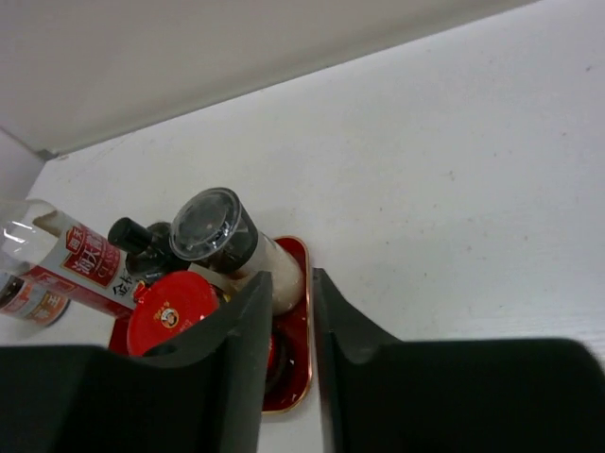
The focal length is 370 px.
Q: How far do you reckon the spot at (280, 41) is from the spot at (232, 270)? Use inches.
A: Best guess: 16.3 inches.
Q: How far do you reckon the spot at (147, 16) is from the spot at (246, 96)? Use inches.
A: Best guess: 6.9 inches.
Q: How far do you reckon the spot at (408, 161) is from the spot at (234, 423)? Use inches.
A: Best guess: 14.6 inches.
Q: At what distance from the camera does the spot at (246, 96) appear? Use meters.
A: About 0.591 meters from the camera.
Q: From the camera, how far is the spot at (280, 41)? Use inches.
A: 21.9 inches, roughly.
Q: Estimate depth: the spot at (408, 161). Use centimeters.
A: The depth is 39.9 centimeters.
